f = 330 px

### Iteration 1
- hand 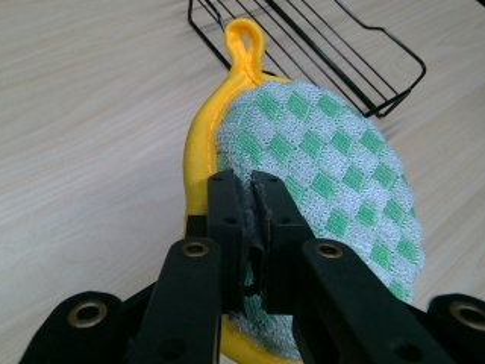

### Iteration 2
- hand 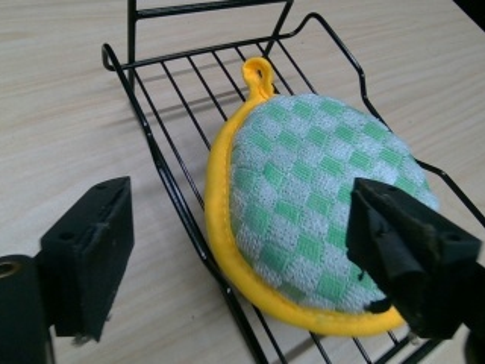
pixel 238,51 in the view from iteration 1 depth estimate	16 centimeters
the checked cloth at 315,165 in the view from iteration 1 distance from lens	14 centimeters
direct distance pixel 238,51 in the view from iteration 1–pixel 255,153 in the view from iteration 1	6 centimeters
